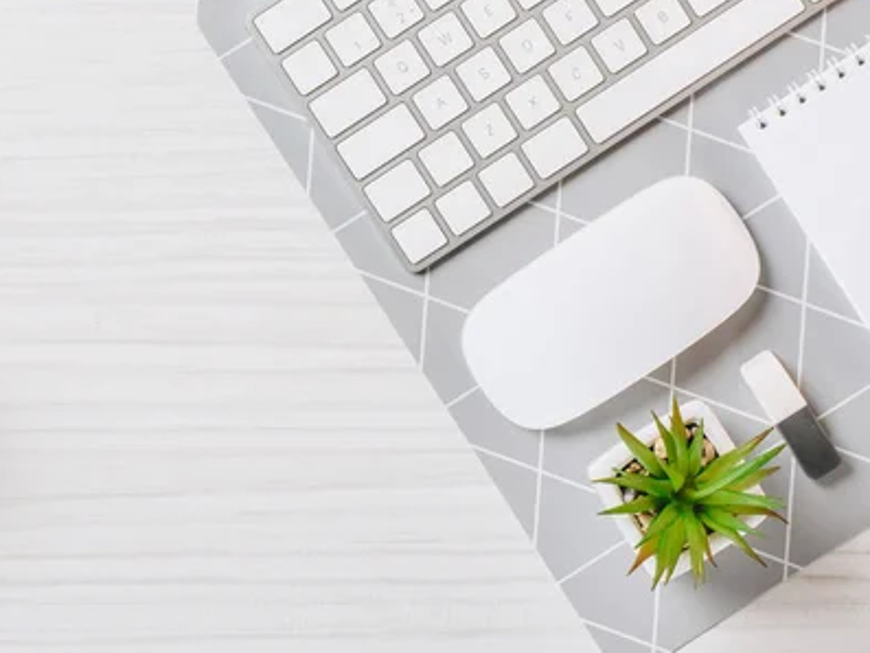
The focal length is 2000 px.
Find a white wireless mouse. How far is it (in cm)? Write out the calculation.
Pixel: (612, 303)
Opposite edges: (483, 388), (739, 218)
Apparent size = sqrt((739 - 483)^2 + (388 - 218)^2) = 307 px
Real size: about 10.8 cm
Depth = focal length * real size / apparent size = 2000 * 10.8 / 307 = 70.4 cm
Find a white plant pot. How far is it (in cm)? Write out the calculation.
Pixel: (627, 456)
Opposite edges: (619, 529), (717, 417)
Apparent size = sqrt((717 - 619)^2 + (529 - 417)^2) = 149 px
Real size: about 5.3 cm
Depth = focal length * real size / apparent size = 2000 * 5.3 / 149 = 71.1 cm
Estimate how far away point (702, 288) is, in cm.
70.4
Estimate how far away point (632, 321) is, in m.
0.704
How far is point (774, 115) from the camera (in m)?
0.714
